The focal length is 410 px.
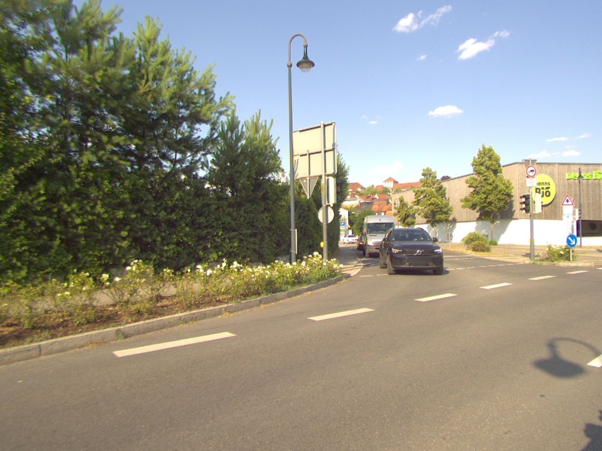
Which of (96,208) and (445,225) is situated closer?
(96,208)

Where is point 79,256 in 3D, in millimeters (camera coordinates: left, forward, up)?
(4786, 8871, -653)

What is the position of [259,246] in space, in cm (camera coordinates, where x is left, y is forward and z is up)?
(144, 1411, -69)

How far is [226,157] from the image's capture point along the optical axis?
12.2 m

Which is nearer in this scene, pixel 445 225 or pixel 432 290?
pixel 432 290

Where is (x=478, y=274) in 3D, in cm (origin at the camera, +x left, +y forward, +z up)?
(-595, 1358, -157)

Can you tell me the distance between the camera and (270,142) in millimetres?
15143

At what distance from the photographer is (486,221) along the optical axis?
46.3 m

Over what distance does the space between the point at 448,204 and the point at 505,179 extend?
15.1 metres

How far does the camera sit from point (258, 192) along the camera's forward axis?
13.6 m

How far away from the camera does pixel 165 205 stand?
1046 cm

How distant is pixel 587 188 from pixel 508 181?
417 inches

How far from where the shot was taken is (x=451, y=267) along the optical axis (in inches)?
631

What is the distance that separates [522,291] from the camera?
9902 millimetres

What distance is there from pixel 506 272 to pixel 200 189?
10695 mm

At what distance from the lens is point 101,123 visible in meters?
9.31

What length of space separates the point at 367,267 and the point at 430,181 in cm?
3777

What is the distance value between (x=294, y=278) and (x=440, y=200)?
4240 cm

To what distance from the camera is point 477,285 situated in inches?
435

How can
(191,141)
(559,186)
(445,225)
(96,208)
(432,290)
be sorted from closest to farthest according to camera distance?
1. (96,208)
2. (432,290)
3. (191,141)
4. (559,186)
5. (445,225)

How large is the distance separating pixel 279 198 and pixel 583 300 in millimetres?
9882

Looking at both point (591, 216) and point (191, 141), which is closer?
point (191, 141)

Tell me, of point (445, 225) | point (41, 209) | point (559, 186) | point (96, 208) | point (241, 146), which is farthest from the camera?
point (445, 225)
